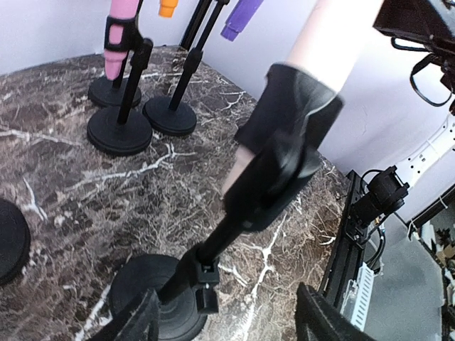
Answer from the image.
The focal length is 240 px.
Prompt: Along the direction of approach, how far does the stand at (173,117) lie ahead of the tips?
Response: Roughly 37.8 cm.

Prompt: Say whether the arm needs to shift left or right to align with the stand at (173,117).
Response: Left.

